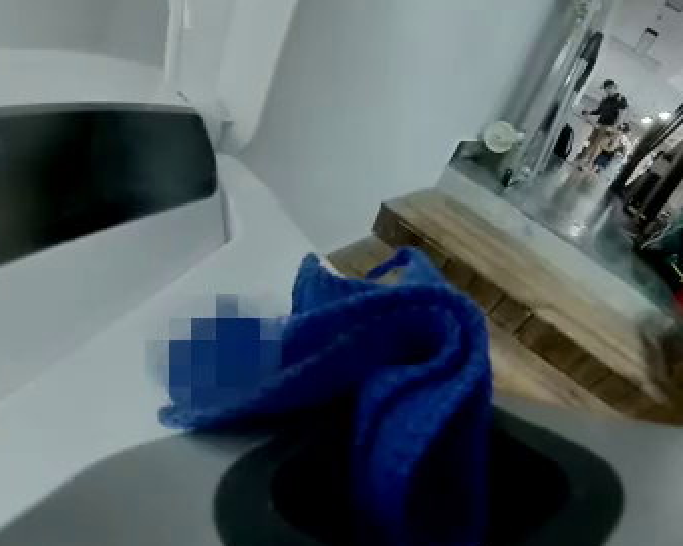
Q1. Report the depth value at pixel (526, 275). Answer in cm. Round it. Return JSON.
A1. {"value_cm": 77}

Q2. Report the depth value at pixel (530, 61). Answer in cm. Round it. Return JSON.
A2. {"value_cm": 95}

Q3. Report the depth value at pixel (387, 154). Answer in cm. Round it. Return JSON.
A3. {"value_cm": 70}

